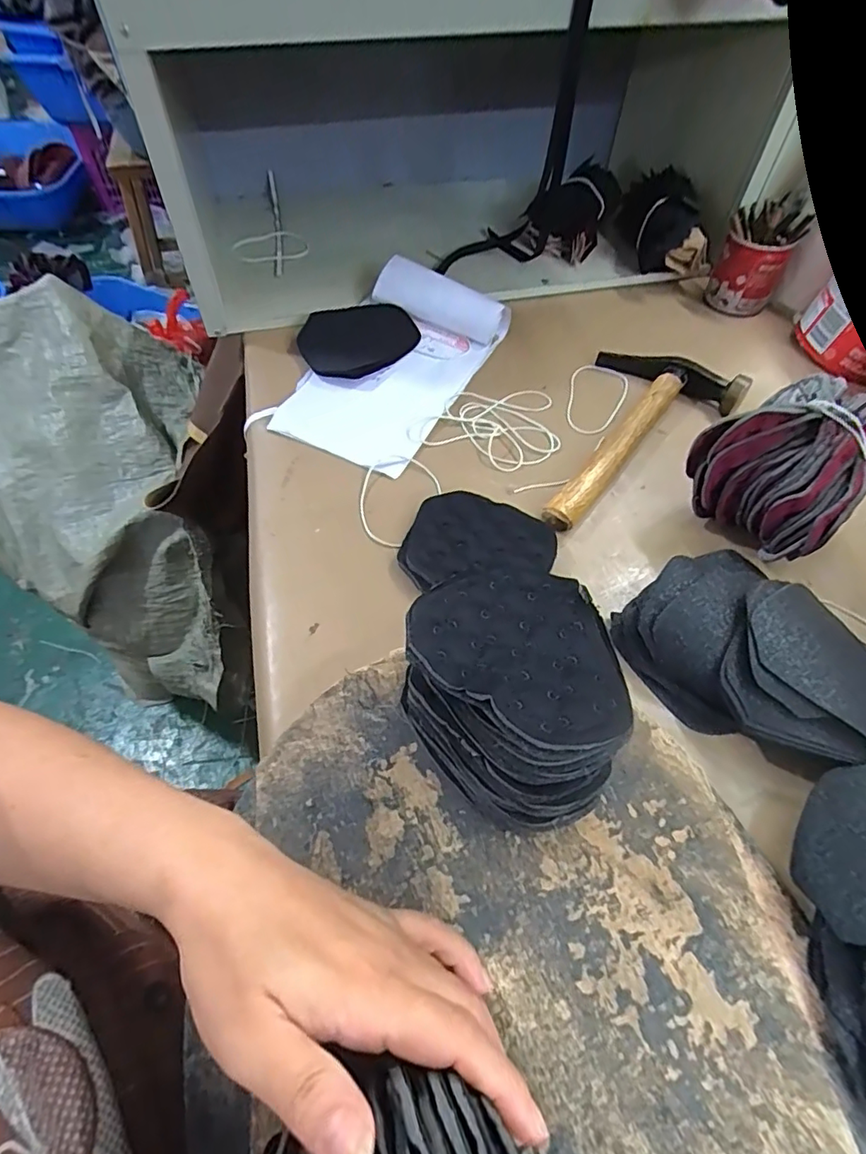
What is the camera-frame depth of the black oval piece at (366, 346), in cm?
53.3
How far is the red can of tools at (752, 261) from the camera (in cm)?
56.3
